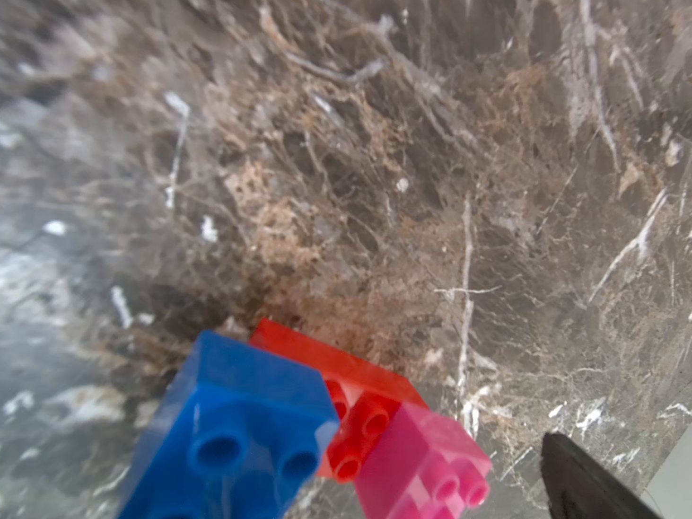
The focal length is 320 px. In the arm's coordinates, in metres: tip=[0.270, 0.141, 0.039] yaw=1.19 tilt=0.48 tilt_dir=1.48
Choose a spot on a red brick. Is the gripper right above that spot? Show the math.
Red brick: at (330, 364)
Going straight down, the gripper lands at: (390, 454)
Gap right in the image: about -0.012 m
Gap up in the image: about 0.024 m
Image right, in the arm's axes = (cos(yaw), sin(yaw)) = (cos(1.19), sin(1.19)) = (0.372, 0.928)
Image up, in the arm's axes = (-sin(yaw), cos(yaw)) = (-0.928, 0.372)
Move = gap right * image right + gap up * image up = -0.012 * (0.372, 0.928) + 0.024 * (-0.928, 0.372) = (-0.027, -0.002) m
New position = tip + move = (0.270, 0.141) + (-0.027, -0.002) = (0.243, 0.139) m
Distance to move = sqrt((-0.027)^2 + (-0.002)^2) = 0.027 m
Lined up (within 0.02 m)? 0.027 >= 0.02, so no
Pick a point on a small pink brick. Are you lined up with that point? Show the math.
Small pink brick: at (423, 452)
Going straight down, the gripper lands at: (390, 454)
Gap right in the image: about 0.007 m
Gap up in the image: about 0.005 m
Image right, in the arm's axes = (cos(yaw), sin(yaw)) = (cos(1.19), sin(1.19)) = (0.372, 0.928)
Image up, in the arm's axes = (-sin(yaw), cos(yaw)) = (-0.928, 0.372)
Move = gap right * image right + gap up * image up = 0.007 * (0.372, 0.928) + 0.005 * (-0.928, 0.372) = (-0.002, 0.008) m
New position = tip + move = (0.270, 0.141) + (-0.002, 0.008) = (0.268, 0.149) m
Distance to move = sqrt((-0.002)^2 + 0.008^2) = 0.008 m
Lined up (within 0.02 m)? 0.008 < 0.02, so yes
